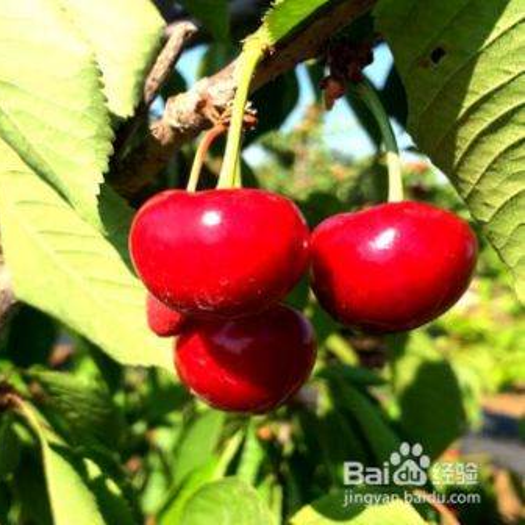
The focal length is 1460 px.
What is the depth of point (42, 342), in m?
0.34
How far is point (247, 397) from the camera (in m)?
0.22
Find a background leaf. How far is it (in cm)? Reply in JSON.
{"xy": [71, 261], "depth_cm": 24.2}
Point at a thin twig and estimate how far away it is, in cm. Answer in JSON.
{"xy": [157, 77], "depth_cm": 23.3}
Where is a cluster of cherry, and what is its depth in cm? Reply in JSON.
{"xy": [264, 261], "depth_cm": 19.4}
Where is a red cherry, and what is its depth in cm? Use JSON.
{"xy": [219, 249], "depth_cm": 19.3}
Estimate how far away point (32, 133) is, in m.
0.19
